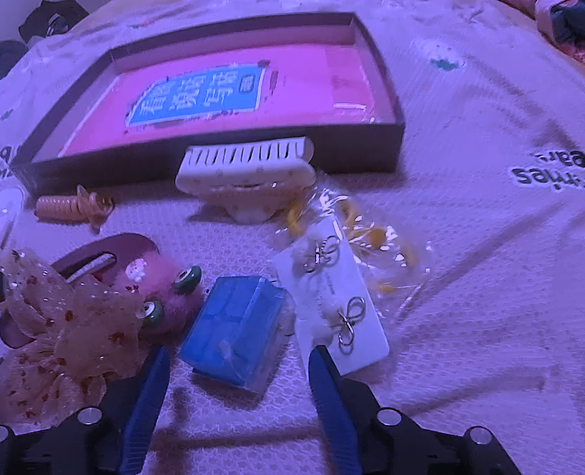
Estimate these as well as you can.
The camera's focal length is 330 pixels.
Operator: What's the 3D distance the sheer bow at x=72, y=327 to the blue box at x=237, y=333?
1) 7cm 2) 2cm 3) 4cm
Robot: 1
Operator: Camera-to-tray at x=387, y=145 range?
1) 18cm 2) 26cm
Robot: 1
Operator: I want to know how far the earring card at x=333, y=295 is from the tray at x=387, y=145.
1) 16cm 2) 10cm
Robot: 2
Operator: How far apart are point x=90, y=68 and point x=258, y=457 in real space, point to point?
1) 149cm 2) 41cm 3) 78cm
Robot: 2
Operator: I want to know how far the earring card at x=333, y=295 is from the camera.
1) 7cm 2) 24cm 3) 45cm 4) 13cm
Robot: 4
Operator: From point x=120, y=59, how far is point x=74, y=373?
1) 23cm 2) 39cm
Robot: 2
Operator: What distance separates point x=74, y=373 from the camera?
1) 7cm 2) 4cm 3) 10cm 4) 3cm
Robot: 3
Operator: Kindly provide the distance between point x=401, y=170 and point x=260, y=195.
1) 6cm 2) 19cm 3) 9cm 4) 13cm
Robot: 3
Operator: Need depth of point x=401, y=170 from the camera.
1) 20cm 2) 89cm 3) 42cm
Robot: 1
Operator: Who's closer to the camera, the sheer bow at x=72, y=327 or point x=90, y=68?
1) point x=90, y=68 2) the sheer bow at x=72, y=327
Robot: 2
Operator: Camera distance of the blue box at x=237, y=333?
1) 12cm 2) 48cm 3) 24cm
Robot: 1
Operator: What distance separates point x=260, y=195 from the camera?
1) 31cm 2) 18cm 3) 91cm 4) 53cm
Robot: 2
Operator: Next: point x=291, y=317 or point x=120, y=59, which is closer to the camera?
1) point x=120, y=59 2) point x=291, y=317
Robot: 2
